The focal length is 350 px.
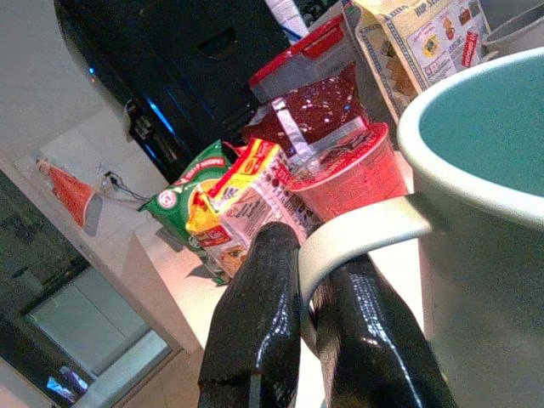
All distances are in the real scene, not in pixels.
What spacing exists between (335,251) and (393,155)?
34.6cm

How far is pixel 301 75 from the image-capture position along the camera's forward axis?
53.9cm

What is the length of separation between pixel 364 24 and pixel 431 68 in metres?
0.10

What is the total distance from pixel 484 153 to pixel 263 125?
0.41 metres

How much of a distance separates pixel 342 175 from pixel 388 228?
290mm

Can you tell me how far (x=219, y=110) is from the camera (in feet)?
1.86

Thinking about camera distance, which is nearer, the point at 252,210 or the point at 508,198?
the point at 508,198

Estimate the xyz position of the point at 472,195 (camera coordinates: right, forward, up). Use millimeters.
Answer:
(37, 64, 2)

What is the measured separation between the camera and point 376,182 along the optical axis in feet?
1.21

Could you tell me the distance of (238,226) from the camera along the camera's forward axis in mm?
390

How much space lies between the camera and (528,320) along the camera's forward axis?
0.248ft

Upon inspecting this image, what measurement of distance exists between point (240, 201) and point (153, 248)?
2.431 feet

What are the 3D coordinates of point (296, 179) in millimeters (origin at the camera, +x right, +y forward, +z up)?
(25, 424, 30)

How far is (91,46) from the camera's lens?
1.677ft

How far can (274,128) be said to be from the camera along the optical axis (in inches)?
19.02

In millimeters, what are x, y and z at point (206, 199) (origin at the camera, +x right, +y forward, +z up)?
(-78, 393, 5)

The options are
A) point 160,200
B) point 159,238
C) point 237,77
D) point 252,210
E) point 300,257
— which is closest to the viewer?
point 300,257

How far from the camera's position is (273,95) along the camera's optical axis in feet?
1.83

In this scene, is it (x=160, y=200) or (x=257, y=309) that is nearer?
(x=257, y=309)

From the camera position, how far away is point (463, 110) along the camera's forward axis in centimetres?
10.3

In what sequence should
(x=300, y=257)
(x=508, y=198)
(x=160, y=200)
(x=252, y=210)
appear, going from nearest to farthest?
(x=508, y=198), (x=300, y=257), (x=252, y=210), (x=160, y=200)

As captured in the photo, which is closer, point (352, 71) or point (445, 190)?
point (445, 190)

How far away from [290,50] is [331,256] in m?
0.51
